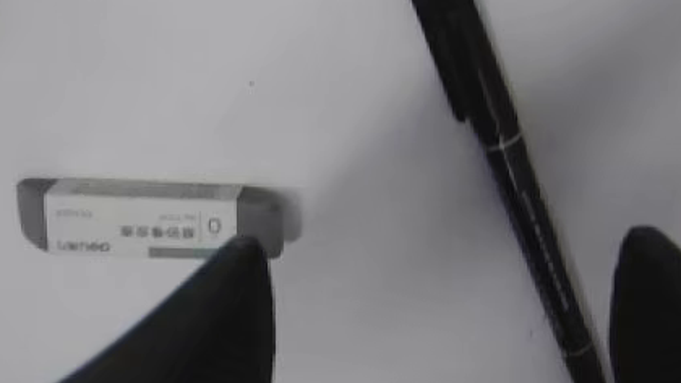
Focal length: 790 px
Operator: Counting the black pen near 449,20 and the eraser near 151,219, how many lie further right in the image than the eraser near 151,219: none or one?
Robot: one
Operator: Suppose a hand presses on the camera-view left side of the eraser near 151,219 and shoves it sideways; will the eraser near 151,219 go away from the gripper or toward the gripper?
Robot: toward the gripper
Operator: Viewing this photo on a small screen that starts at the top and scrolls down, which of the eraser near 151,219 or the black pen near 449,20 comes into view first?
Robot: the black pen
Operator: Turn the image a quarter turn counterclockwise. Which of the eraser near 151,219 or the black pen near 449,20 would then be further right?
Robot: the eraser
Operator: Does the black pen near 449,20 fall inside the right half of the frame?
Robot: yes
